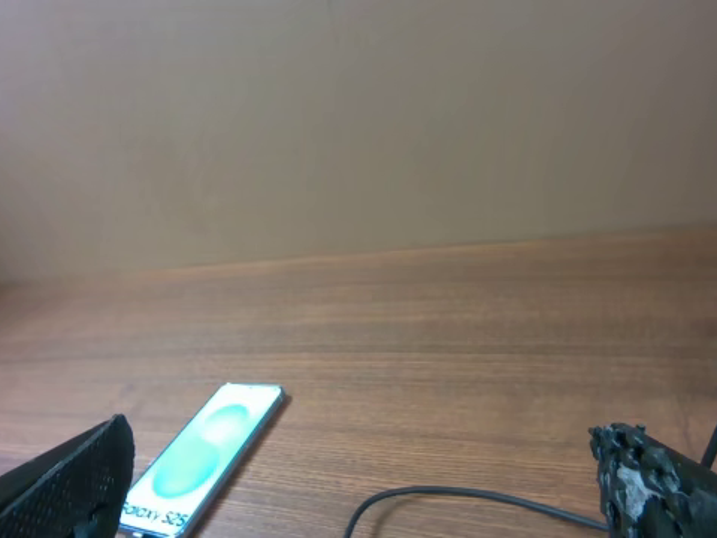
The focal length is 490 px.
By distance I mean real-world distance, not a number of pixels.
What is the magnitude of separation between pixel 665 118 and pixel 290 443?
1.635 feet

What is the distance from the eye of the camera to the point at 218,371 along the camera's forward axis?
1.594ft

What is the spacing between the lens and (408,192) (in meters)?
0.626

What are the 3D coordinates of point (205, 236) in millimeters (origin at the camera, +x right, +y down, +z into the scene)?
(-236, -50, 752)

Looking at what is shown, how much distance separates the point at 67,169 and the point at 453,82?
0.611 metres

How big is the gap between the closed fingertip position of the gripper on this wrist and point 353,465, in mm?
263

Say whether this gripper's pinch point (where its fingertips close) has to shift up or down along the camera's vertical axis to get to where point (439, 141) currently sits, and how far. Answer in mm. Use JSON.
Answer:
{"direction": "up", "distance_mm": 189}

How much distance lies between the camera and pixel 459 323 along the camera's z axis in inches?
18.41

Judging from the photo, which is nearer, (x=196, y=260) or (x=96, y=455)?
(x=96, y=455)

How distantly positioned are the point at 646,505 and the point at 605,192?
0.551 metres

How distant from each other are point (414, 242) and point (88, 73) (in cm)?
51.2

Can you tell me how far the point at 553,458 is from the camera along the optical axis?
0.306m

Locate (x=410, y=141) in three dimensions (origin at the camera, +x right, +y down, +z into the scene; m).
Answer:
(0.064, -0.157, 0.595)

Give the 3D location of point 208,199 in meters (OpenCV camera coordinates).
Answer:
(-0.221, -0.102, 0.718)

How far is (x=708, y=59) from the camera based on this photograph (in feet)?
1.548

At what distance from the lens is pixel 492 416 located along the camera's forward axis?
1.151 ft

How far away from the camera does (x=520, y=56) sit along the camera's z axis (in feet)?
1.698

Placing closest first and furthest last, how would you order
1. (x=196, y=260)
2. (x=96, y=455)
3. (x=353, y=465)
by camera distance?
(x=96, y=455) → (x=353, y=465) → (x=196, y=260)

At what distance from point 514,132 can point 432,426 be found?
14.25 inches

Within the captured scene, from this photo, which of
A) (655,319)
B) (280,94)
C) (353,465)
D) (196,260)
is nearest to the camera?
(353,465)

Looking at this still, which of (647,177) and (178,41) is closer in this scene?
(647,177)

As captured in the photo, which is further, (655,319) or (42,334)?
(42,334)

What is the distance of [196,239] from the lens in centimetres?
75.9

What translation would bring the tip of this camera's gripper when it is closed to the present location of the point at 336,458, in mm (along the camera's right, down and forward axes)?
(-17, 100, 251)

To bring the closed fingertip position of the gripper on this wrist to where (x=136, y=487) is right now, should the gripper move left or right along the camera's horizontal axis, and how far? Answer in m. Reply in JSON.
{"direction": "left", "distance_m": 0.162}

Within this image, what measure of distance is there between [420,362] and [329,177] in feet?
1.030

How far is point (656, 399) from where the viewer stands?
33.0cm
